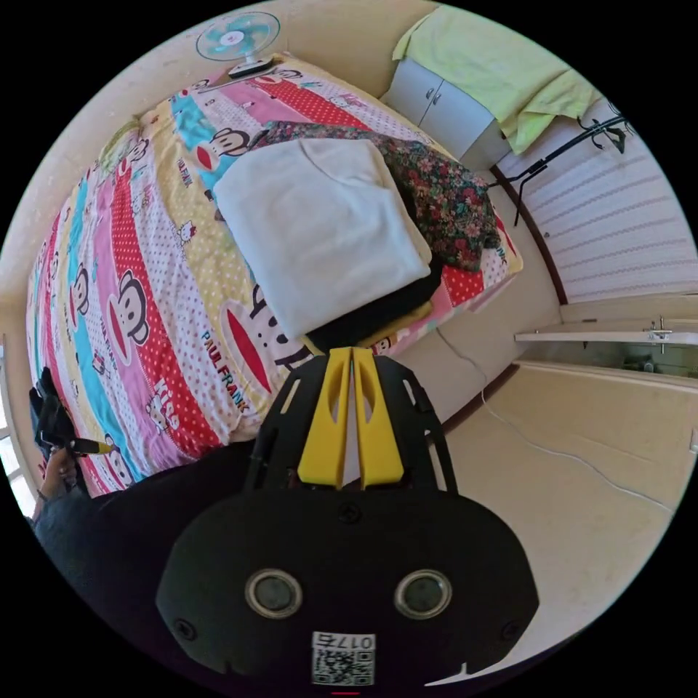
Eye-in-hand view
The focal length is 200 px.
<question>Along the viewing direction, how far away is the spot at pixel (326, 326), in centimetres? Return JSON.</question>
<answer>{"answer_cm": 27.4}</answer>
<question>Along the viewing direction, how far away is the spot at pixel (475, 425), in centimetres? Return JSON.</question>
<answer>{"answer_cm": 85.1}</answer>
<question>Along the viewing direction, how far away is the spot at pixel (375, 454), in centimetres? Return JSON.</question>
<answer>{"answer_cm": 6.5}</answer>
<question>Along the viewing direction, how far away is the spot at pixel (421, 454), in centimetres? Return JSON.</question>
<answer>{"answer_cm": 6.4}</answer>
<question>Along the viewing direction, how far away is the spot at pixel (427, 356), in centimetres? Return JSON.</question>
<answer>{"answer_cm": 97.7}</answer>
<question>Along the viewing direction, how far away is the spot at pixel (497, 395), in centimetres? Return JSON.</question>
<answer>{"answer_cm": 92.9}</answer>
